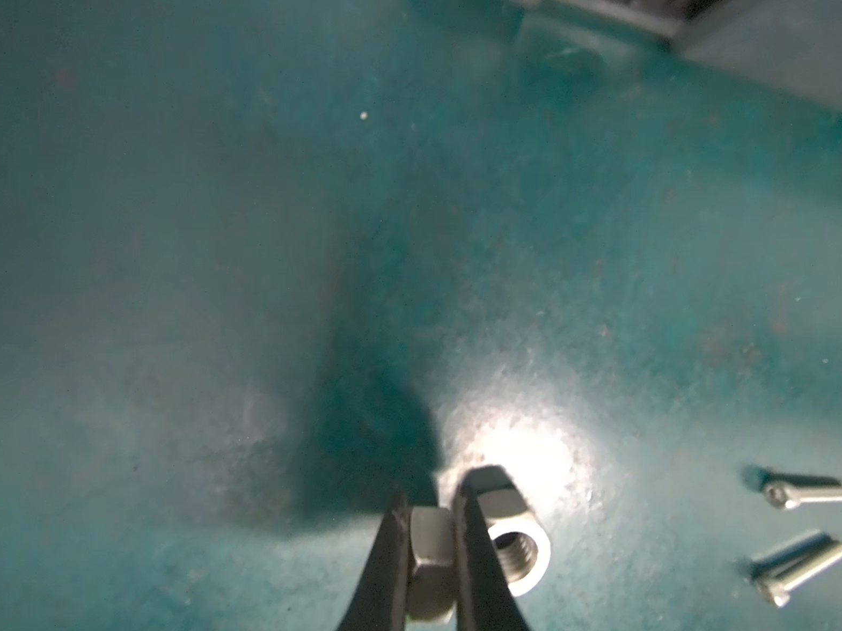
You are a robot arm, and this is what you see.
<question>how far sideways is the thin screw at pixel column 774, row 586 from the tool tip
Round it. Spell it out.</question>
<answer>right by twelve centimetres</answer>
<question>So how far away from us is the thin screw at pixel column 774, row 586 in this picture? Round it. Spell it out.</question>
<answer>twelve centimetres</answer>
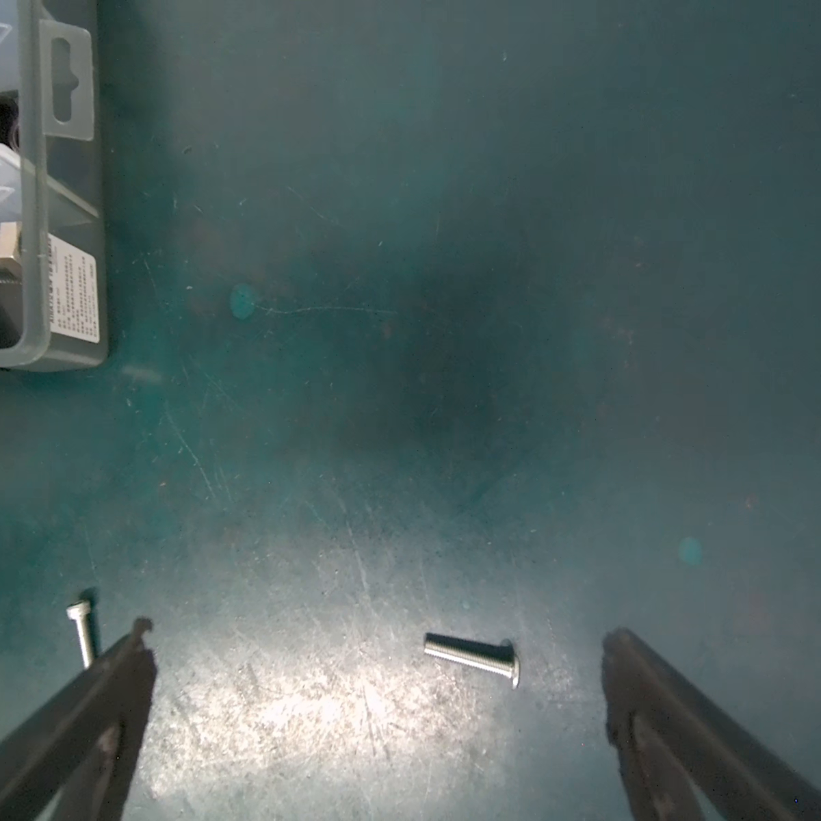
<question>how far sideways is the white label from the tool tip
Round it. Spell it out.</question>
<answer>left by twelve centimetres</answer>
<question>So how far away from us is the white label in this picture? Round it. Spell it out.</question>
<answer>nineteen centimetres</answer>
